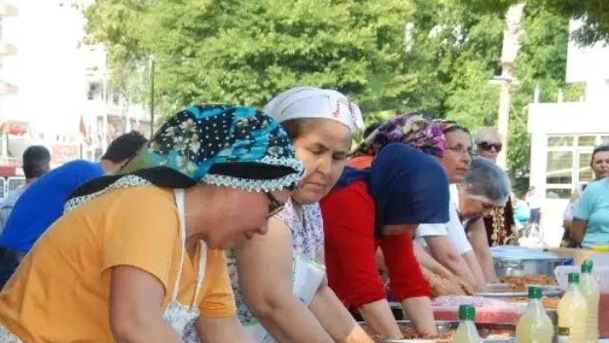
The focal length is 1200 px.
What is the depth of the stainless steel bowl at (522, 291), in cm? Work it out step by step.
Edges: (478, 292), (561, 293)
Real size ~ 37.4 cm
Size in pixels = sqrt((561 - 478)**2 + (293 - 292)**2) = 83 px
Distance = focal length * real size / size in pixels = 1200 * 37.4 / 83 = 540.7 cm
